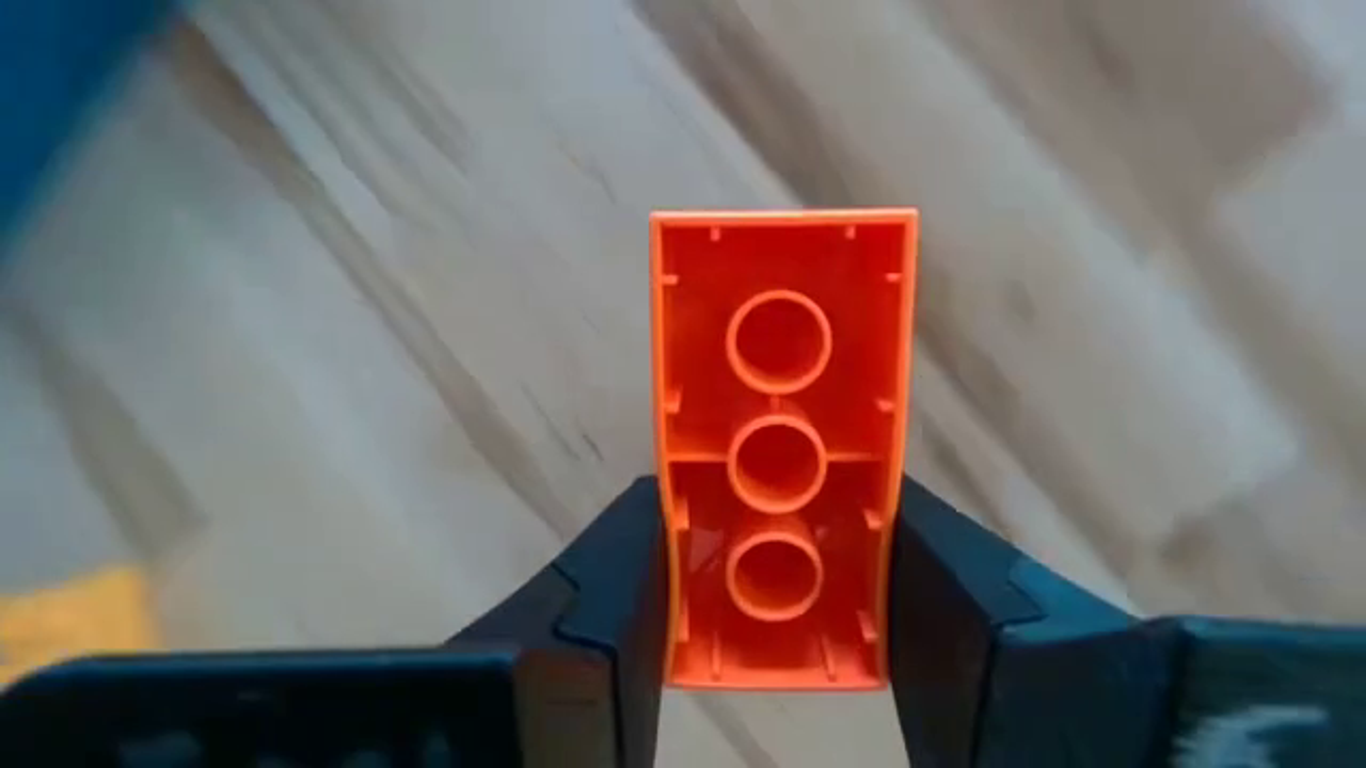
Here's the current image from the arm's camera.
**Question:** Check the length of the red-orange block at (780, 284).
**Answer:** about 62 mm

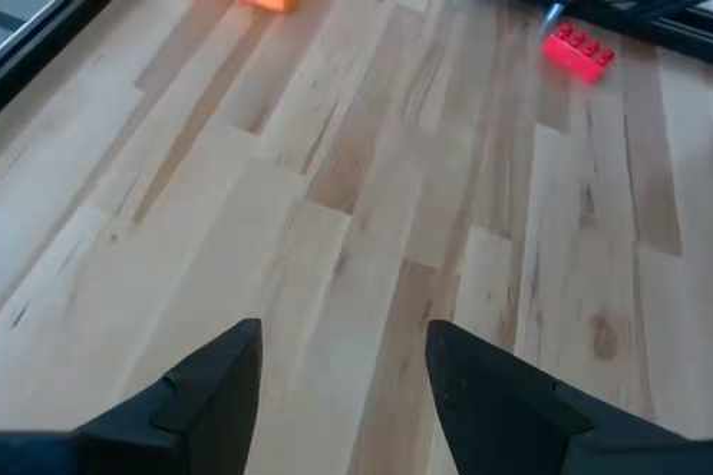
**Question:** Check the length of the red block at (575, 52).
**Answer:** about 63 mm

